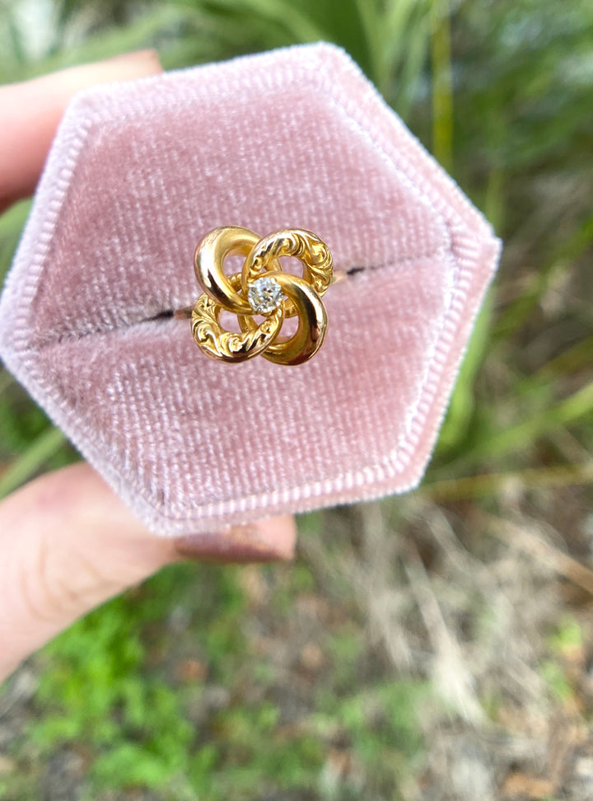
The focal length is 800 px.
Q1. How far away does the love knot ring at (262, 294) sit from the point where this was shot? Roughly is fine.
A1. 0.07 metres

